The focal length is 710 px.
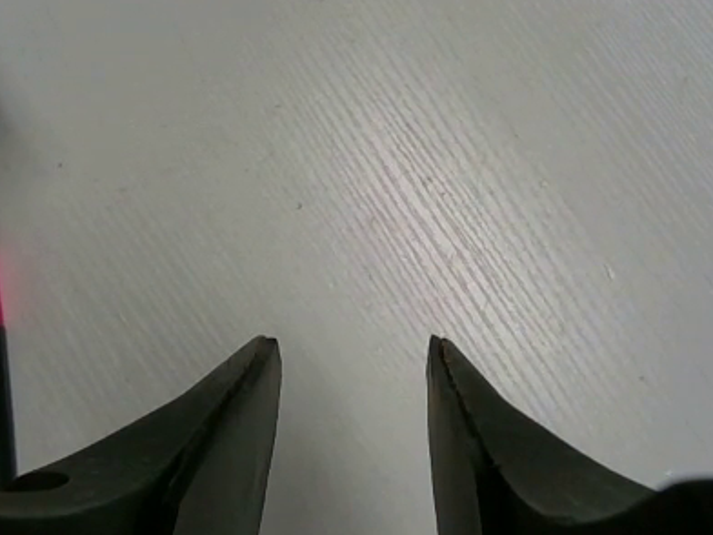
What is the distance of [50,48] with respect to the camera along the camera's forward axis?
0.979ft

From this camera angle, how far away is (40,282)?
288 mm

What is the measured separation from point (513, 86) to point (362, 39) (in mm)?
66

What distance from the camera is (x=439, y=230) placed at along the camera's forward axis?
0.289m

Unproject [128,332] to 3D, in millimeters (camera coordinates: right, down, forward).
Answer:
(-90, 26, 285)

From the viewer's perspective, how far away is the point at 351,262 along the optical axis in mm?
287

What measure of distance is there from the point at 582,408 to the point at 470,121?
4.93 inches

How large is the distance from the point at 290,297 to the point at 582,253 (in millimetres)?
120

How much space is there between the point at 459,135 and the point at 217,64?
0.104 m

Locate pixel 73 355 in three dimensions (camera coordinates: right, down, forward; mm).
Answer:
(-112, 35, 285)

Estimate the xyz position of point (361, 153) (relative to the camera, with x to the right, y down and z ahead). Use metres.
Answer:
(0.002, -0.046, 0.292)

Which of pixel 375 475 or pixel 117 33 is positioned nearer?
pixel 375 475

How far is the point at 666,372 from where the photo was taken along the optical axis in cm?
28.2

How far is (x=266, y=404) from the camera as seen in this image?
5.25 inches

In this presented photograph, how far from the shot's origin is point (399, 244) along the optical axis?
0.945 ft

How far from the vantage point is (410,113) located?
11.57 inches

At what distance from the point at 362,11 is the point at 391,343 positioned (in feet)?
0.453

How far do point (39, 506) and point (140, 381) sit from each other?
0.230 m

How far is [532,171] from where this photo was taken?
29.1 cm
